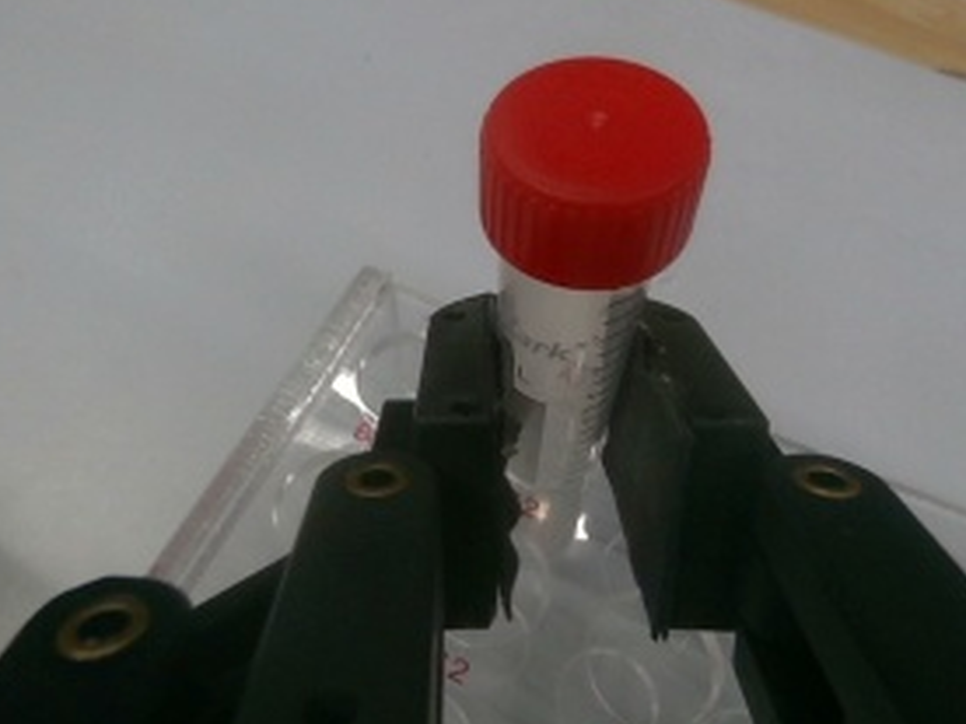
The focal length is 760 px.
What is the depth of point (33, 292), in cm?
21.4
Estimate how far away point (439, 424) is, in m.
0.075
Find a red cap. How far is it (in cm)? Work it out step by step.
Position in the image: (593, 124)
Opposite edges: (595, 61), (595, 288)
Apparent size = 288 - 61 = 227 px
True size ≈ 1.7 cm
Distance from the camera = focal length × true size / apparent size = 760 × 1.7 / 227 = 5.7 cm
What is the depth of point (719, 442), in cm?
7.3
